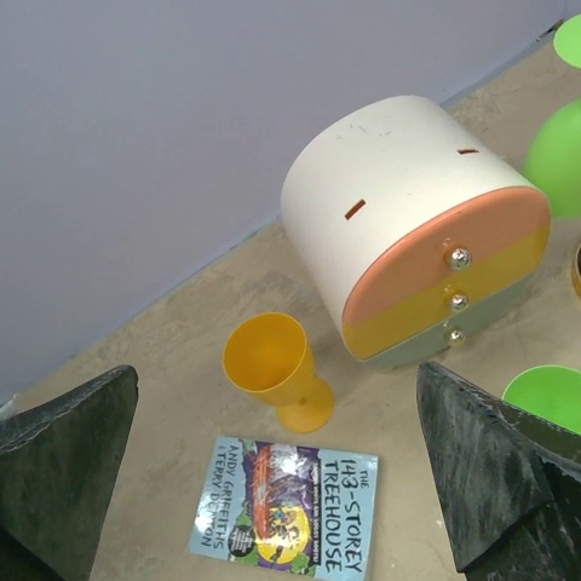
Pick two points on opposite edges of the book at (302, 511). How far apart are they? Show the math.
Real size ≈ 19.6 cm
Edges: (201, 498), (371, 520)
Apparent size = √((371 − 201)² + (520 − 498)²) = 171 px
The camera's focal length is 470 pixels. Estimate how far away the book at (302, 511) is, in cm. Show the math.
Distance from the camera = focal length × real size / apparent size = 470 × 19.6 / 171 = 53.9 cm
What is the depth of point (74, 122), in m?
0.518
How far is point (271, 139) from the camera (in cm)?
67.6
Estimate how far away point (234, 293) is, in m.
0.707
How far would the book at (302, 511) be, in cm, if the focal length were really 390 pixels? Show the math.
Distance from the camera = focal length × real size / apparent size = 390 × 19.6 / 171 = 44.7 cm
